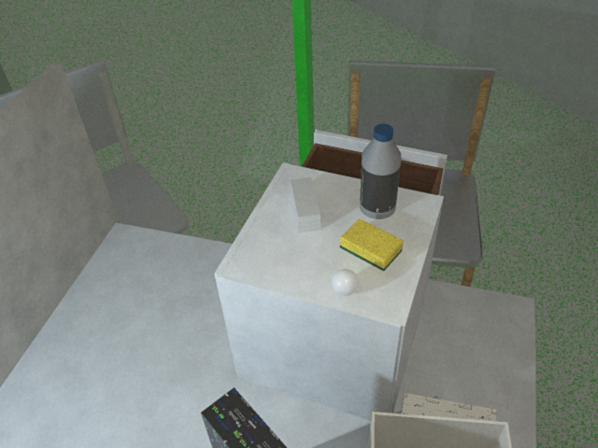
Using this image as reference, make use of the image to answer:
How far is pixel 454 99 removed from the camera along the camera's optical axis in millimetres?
1750

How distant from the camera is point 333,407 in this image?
1065 millimetres

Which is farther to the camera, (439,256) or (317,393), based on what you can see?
(439,256)

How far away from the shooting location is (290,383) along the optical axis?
3.480 ft

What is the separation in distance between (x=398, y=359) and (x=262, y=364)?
27.6cm

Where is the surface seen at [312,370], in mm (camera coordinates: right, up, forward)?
(23, -251, 998)

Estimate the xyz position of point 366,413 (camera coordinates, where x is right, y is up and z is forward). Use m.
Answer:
(0.121, -0.337, 1.033)

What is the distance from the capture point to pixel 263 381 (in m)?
1.093

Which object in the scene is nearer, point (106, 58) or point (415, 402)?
point (415, 402)

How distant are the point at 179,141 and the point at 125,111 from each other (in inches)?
17.15

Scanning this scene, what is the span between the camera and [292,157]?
2.771m

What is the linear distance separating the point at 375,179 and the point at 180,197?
1.800 m

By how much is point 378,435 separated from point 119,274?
2.301 feet

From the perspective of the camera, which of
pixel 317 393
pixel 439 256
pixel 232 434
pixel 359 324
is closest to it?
pixel 232 434

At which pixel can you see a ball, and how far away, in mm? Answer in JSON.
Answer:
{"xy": [345, 282], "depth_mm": 842}

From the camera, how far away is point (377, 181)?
92.2 cm

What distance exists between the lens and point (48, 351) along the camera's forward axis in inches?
46.49

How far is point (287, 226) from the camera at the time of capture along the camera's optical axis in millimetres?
977
